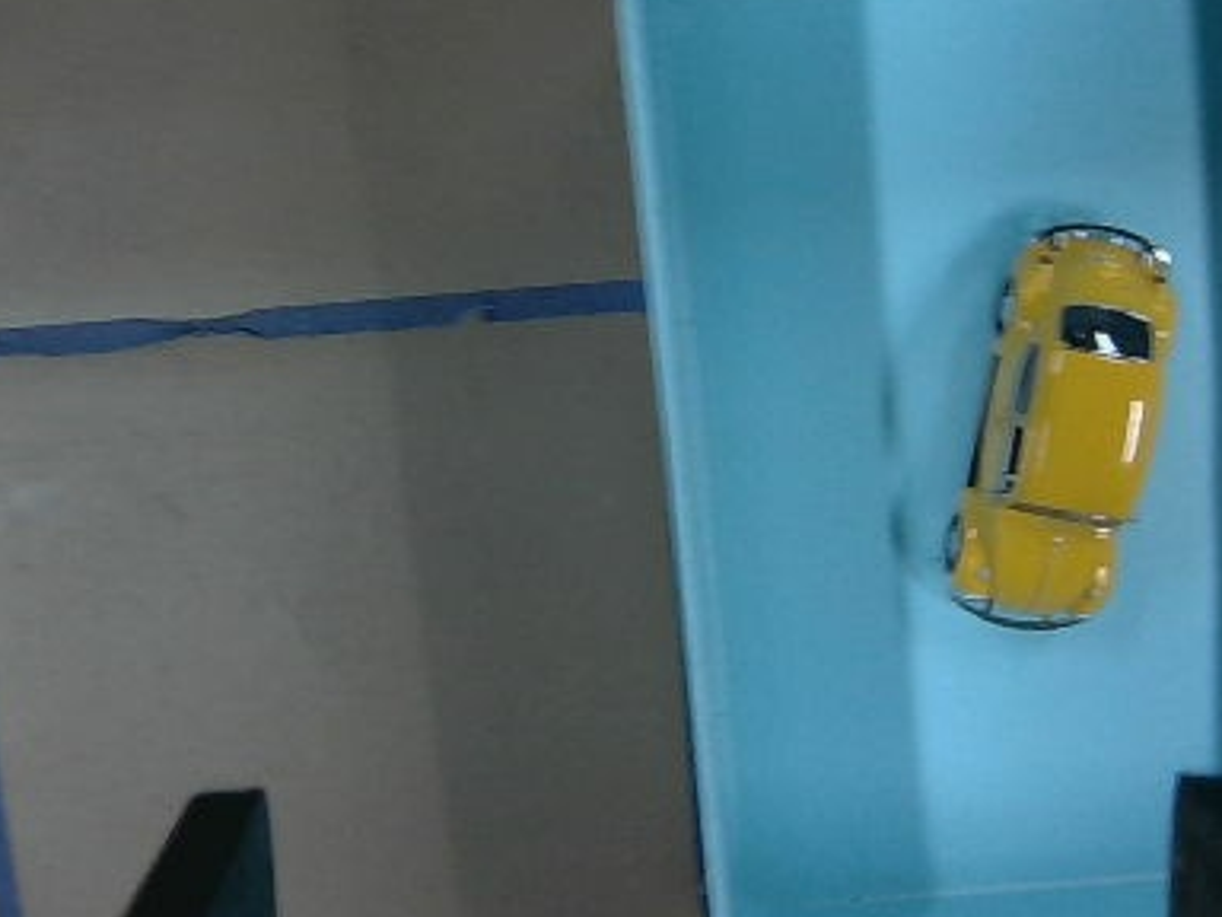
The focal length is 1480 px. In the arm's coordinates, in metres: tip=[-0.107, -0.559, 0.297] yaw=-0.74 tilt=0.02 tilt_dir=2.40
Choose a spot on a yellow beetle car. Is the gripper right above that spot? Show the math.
Yellow beetle car: at (1086, 316)
Spot straight below the gripper: (667, 433)
Offset right in the image ≈ 0.119 m
Offset up in the image ≈ 0.017 m
Image right, in the arm's axes = (cos(yaw), sin(yaw)) = (cos(-0.74), sin(-0.74)) = (0.738, -0.674)
Image up, in the arm's axes = (-sin(yaw), cos(yaw)) = (0.674, 0.738)
Move = offset right × image right + offset up × image up = 0.119 × (0.738, -0.674) + 0.017 × (0.674, 0.738) = (0.099, -0.068) m
New position = tip + move = (-0.107, -0.559) + (0.099, -0.068) = (-0.008, -0.627) m
Distance to move = √(0.099² + (-0.068)²) = 0.120 m
Lined up (within 0.02 m)? 0.120 ≥ 0.02, so no
